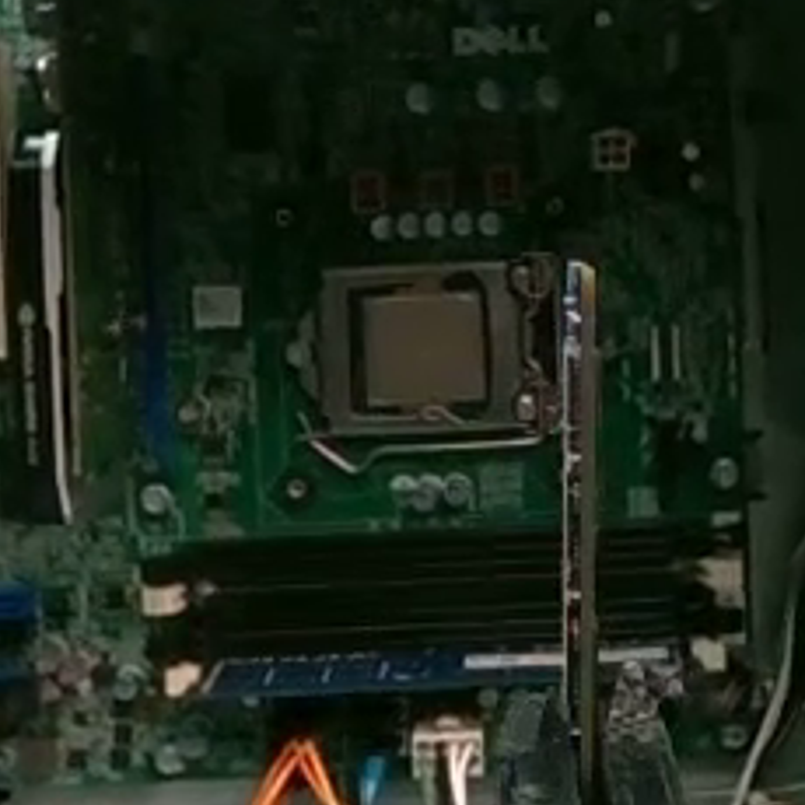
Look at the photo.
[request] If I'm looking through this camera, how far away is the CPU socket near (421, 344)? [inches]
[reply] 14.9 in.
[request] Can I get the width of the CPU socket near (421, 344)? [inches]
[reply] 2.3 in.
